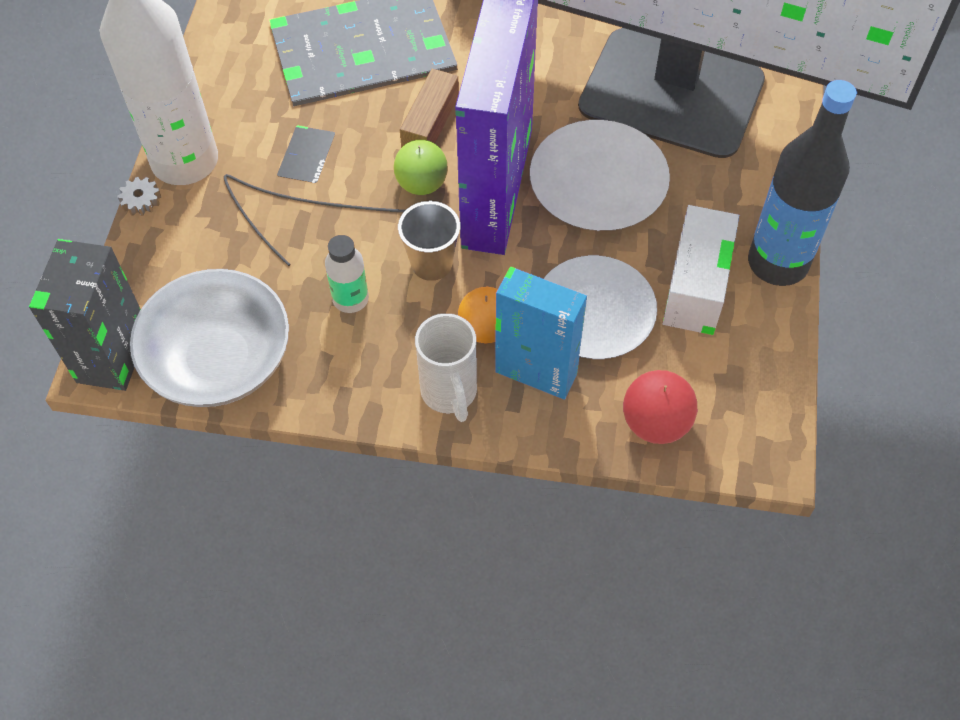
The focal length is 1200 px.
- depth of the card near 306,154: 1.56 metres
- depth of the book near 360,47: 1.64 metres
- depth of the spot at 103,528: 2.24 metres
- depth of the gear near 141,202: 1.51 metres
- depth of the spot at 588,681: 2.09 metres
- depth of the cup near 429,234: 1.47 metres
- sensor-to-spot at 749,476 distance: 1.33 metres
